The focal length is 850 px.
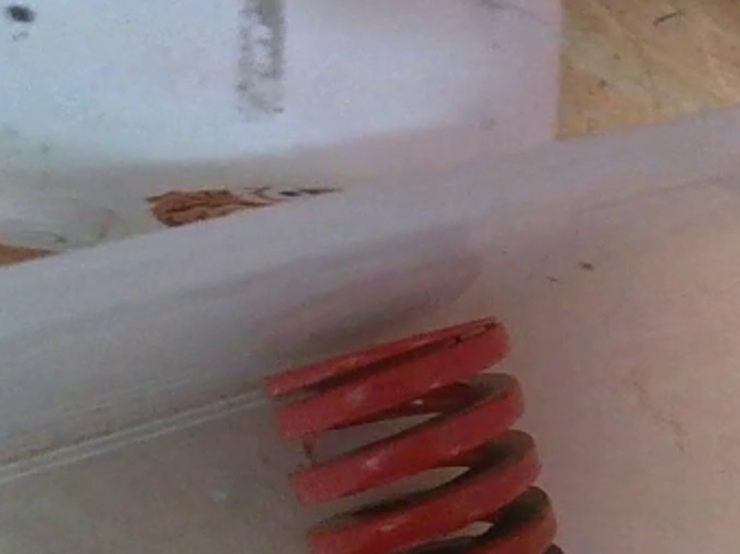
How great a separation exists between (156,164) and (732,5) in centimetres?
11.9

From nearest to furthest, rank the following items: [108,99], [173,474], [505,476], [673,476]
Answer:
[108,99] < [505,476] < [173,474] < [673,476]

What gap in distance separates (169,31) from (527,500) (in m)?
0.061

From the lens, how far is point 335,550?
0.087 metres

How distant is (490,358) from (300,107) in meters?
0.038

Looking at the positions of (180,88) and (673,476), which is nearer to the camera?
(180,88)

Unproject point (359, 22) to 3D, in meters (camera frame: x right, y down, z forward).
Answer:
(-0.001, -0.019, 0.066)

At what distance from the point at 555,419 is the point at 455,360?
0.045m

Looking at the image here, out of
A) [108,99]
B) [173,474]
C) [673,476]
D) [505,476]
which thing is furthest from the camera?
[673,476]

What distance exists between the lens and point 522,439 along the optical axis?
93 millimetres

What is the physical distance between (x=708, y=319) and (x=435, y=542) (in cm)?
7.6

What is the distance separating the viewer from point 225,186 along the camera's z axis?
7.2 centimetres

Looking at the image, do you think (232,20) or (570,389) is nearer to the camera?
(232,20)

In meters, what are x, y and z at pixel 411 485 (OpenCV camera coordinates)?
(0.004, 0.022, 0.090)

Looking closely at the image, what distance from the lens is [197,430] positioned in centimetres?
11.2

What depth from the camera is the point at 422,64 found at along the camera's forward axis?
0.067 meters

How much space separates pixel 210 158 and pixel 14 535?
0.214ft

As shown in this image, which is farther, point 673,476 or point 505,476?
point 673,476

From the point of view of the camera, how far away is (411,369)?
87 mm

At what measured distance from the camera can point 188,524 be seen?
0.363ft

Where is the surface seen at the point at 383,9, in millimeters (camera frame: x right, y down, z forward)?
(1, -20, 67)

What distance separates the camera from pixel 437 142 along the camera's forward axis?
68mm

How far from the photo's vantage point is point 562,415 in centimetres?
12.8
